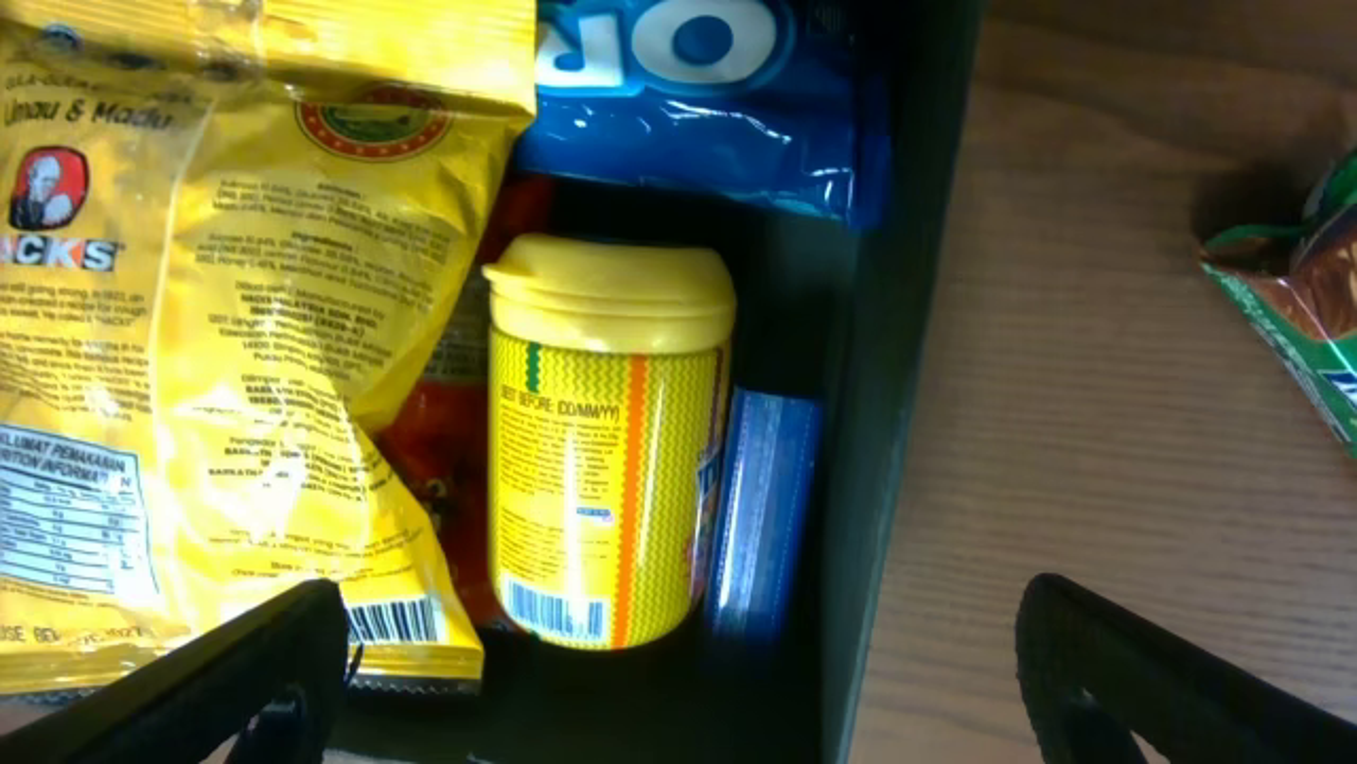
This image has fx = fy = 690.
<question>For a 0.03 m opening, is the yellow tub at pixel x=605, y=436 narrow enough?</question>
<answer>No</answer>
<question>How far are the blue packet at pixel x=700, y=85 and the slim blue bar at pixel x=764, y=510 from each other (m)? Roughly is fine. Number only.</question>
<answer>0.09</answer>
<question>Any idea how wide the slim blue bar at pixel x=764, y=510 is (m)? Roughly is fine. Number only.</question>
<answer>0.02</answer>
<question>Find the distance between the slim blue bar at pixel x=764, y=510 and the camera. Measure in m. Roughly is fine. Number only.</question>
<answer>0.16</answer>
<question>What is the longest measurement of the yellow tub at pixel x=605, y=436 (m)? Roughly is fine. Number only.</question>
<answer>0.09</answer>
